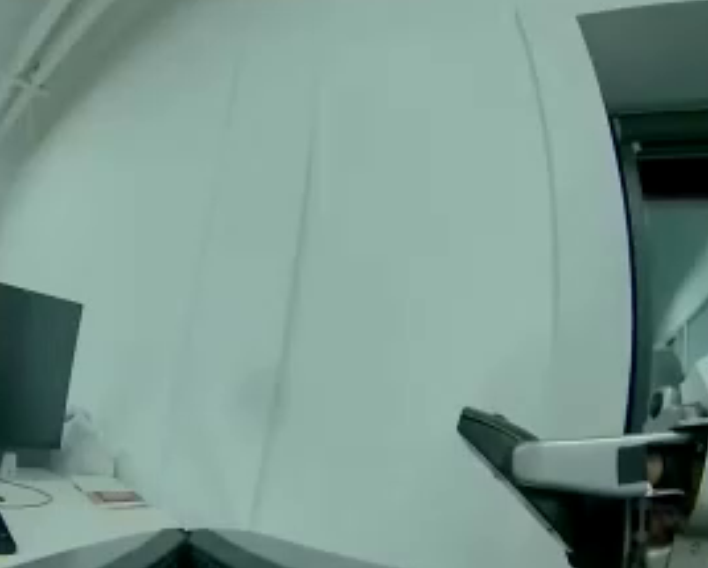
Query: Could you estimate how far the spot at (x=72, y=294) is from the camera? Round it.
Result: about 54 in
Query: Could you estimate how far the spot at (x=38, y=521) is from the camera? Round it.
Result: about 20 in
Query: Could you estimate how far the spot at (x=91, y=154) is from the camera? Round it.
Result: about 68 in
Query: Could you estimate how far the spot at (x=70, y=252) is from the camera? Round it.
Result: about 60 in
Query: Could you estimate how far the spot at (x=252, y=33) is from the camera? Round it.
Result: about 50 in
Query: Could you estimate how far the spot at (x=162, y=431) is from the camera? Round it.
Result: about 35 in
